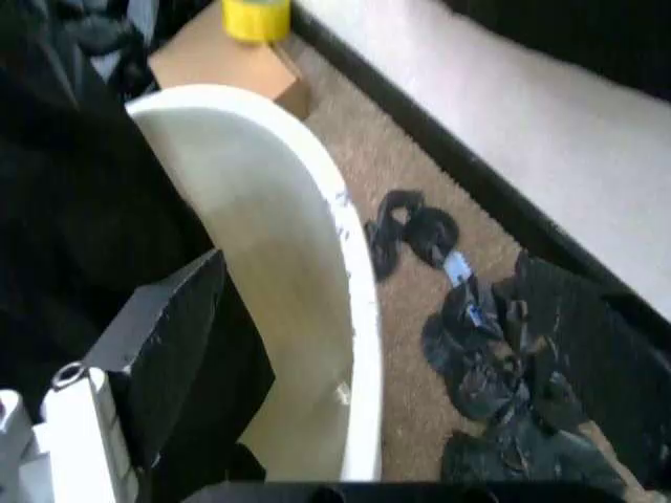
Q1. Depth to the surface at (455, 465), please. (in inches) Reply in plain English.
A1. The surface at (455, 465) sits 13.0 inches from the camera.

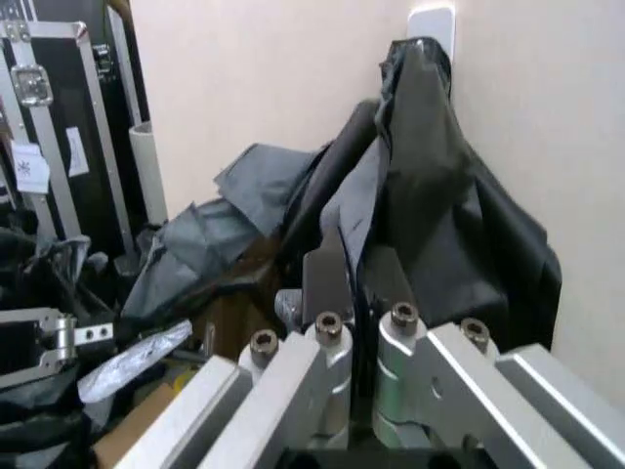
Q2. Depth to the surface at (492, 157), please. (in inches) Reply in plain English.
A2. The surface at (492, 157) sits 13.6 inches from the camera.

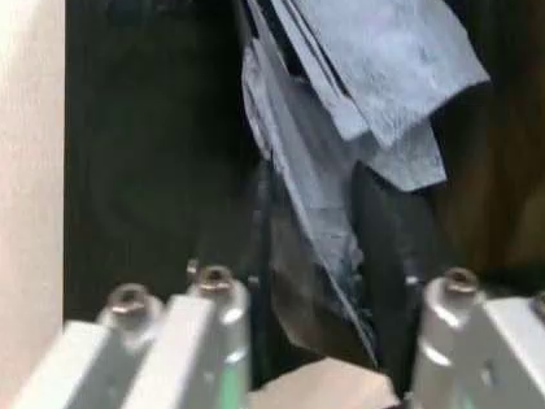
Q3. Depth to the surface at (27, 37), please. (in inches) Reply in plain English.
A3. The surface at (27, 37) sits 9.1 inches from the camera.

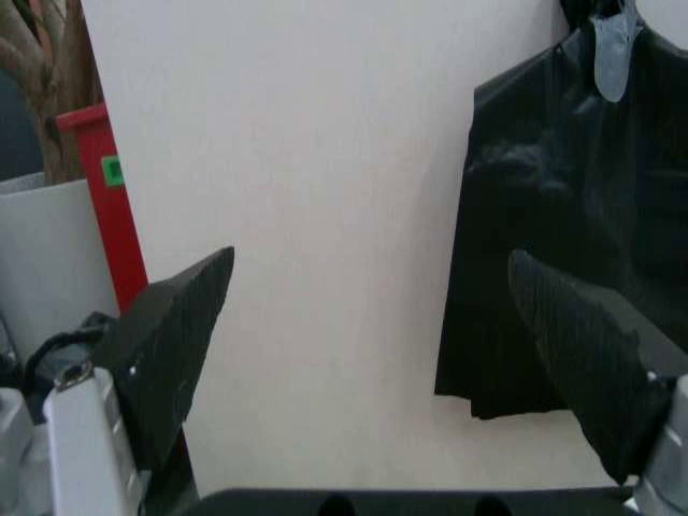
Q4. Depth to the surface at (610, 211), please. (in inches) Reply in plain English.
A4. The surface at (610, 211) sits 15.7 inches from the camera.

